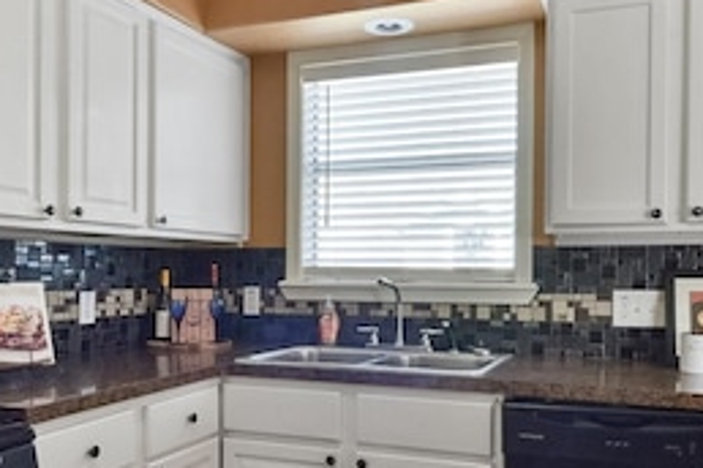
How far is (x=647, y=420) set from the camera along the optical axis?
5.61 feet

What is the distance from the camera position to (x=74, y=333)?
99.5 inches

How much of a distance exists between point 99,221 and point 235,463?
88 centimetres

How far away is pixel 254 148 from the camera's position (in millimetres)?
3004

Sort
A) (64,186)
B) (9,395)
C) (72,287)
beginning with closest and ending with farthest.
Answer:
(9,395) < (64,186) < (72,287)

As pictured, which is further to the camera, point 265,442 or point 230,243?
point 230,243

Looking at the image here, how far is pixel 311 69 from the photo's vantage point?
9.54ft

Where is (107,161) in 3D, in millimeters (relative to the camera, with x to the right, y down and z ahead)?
(-769, -222, 2259)

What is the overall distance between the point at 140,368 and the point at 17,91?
86cm

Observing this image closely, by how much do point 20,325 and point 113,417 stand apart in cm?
52

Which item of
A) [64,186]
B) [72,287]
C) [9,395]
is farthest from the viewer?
[72,287]

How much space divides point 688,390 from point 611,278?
676mm

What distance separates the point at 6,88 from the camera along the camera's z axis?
1924mm

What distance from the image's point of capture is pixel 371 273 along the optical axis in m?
2.76

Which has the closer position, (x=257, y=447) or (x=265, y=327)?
(x=257, y=447)

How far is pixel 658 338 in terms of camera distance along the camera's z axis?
2282 millimetres

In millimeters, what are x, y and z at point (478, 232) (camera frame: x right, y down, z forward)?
(491, 2, 2609)

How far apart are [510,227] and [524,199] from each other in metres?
0.11

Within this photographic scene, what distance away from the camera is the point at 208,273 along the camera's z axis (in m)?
3.02

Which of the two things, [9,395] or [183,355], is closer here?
[9,395]

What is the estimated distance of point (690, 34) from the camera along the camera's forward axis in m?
2.05

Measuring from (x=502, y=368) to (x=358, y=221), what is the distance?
0.94m

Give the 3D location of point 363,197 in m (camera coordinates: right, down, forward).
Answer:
(0.06, -0.14, 2.81)
